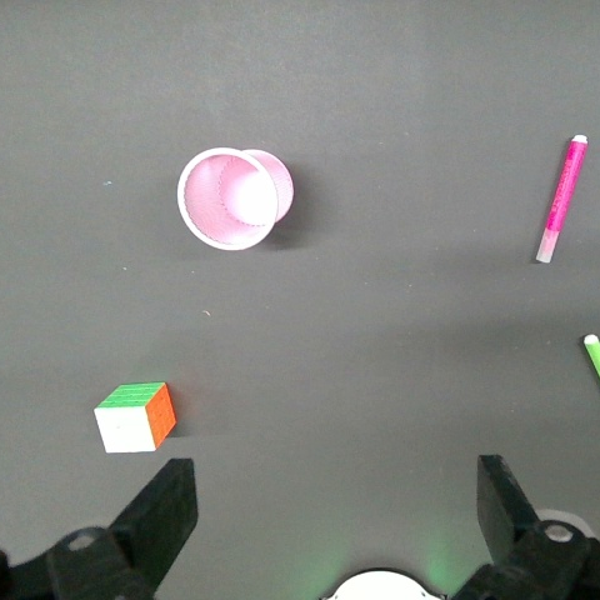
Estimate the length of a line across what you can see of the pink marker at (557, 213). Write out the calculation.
Real size ≈ 13.2 cm
Edge pixels: (544, 261), (581, 135)
Apparent size = √((581 − 544)² + (261 − 135)²) = 131 px
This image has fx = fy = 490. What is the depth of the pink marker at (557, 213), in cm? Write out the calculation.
Distance from the camera = focal length × real size / apparent size = 490 × 13.2 / 131 = 49.4 cm
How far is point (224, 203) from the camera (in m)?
0.49
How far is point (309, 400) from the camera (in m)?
0.60
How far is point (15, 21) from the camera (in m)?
0.47
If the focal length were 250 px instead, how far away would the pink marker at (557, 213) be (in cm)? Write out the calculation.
Distance from the camera = focal length × real size / apparent size = 250 × 13.2 / 131 = 25.2 cm
